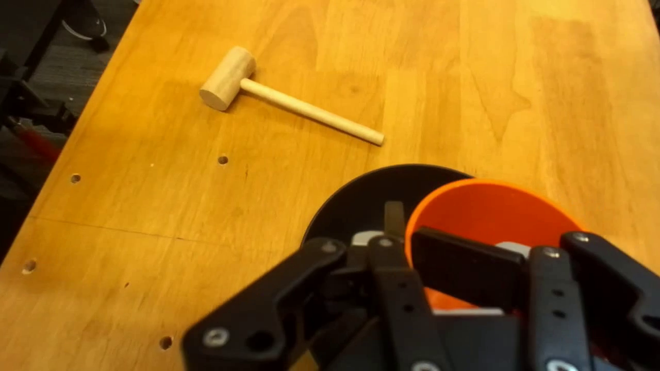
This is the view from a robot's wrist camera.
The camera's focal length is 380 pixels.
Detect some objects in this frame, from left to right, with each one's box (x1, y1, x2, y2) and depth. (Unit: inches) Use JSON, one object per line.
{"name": "wooden mallet", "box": [200, 46, 384, 146], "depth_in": 14.3}
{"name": "black plate", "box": [303, 164, 472, 246], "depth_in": 10.9}

